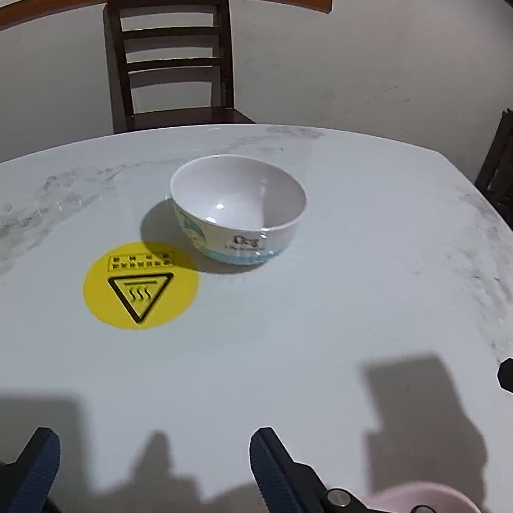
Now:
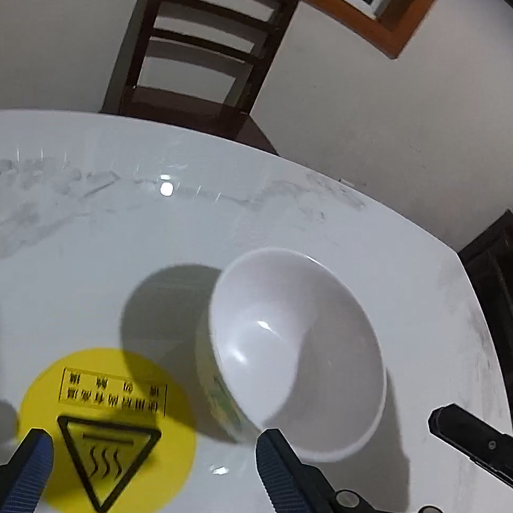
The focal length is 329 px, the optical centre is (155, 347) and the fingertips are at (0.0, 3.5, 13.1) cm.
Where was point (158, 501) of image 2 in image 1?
[177, 310]
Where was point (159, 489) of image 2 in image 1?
[177, 304]
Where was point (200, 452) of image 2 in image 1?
[202, 281]
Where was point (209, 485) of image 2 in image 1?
[212, 298]
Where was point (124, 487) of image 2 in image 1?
[153, 305]
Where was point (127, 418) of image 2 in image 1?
[151, 271]
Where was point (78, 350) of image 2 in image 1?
[115, 247]
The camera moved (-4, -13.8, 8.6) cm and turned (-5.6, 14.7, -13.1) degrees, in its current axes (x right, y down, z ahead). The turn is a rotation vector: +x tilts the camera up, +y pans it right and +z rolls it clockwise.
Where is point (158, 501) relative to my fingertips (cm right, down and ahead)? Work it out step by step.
Match in image 1: (177, 310)
Lens distortion: significant, but it mostly cancels in the depth
With the camera's turn undone = (177, 310) rotated by (5.6, -14.7, 13.1) degrees = (104, 273)
Parallax in y = 273 - 501 = -228 px
Pixels from centre = 273 - 347 = -74 px
Depth = (focal length * move down - pixels from centre * move ahead) / parallax = (329 * (-13.8) - (-74) * 8.6) / (-228) = (-4540.2 - (-636.4)) / (-228) = -3903.8 / (-228) = 17.1 cm
Right of the camera ≈ 0.2 cm
Down from the camera ≈ 8.7 cm
From the fingertips = (right, down, depth) - fingertips = (0.2, 8.7, 17.1) - (0.0, 3.5, 13.1) = (0.2, 5.2, 4.0) cm
Is that point where the fingertips would close? no
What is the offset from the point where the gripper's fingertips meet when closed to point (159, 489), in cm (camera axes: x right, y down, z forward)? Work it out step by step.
Match in image 1: (177, 304)
Lens distortion: small
With the camera's turn undone = (177, 304) rotated by (5.6, -14.7, 13.1) degrees = (105, 267)
Parallax in y = 267 - 489 = -222 px
Pixels from centre = 267 - 347 = -80 px
Depth = (focal length * move down - pixels from centre * move ahead) / parallax = (329 * (-13.8) - (-80) * 8.6) / (-222) = (-4540.2 - (-688)) / (-222) = -3852.2 / (-222) = 17.4 cm
Right of the camera ≈ 0.2 cm
Down from the camera ≈ 8.0 cm
From the fingertips = (right, down, depth) - fingertips = (0.2, 8.0, 17.4) - (0.0, 3.5, 13.1) = (0.2, 4.5, 4.3) cm
Is that point where the fingertips would close? no
